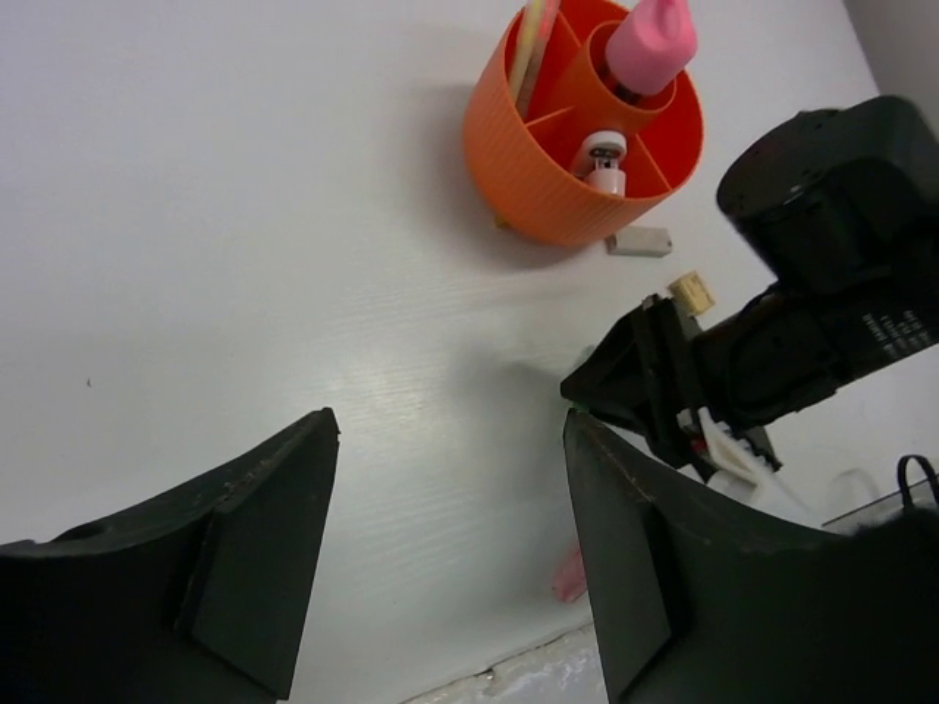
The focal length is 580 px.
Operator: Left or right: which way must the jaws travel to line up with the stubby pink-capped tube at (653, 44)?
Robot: Right.
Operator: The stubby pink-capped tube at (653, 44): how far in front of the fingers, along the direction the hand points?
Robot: 23.4 cm.
